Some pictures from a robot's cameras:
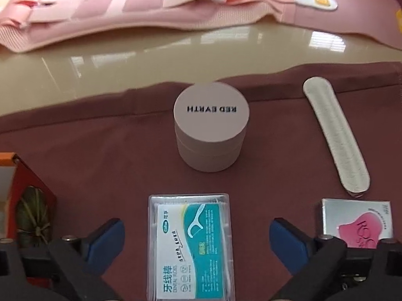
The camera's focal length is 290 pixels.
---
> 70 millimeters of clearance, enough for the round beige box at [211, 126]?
yep
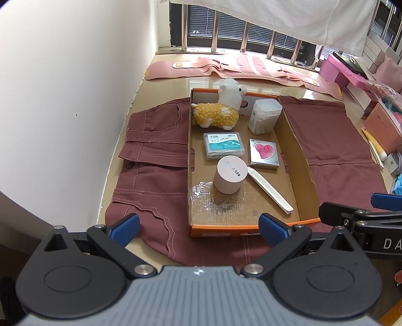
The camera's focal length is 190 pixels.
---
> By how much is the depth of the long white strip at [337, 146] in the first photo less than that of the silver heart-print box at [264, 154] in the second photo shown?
147 millimeters
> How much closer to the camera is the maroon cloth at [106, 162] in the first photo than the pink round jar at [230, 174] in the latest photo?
80 millimeters
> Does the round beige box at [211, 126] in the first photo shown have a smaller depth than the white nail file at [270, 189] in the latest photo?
yep
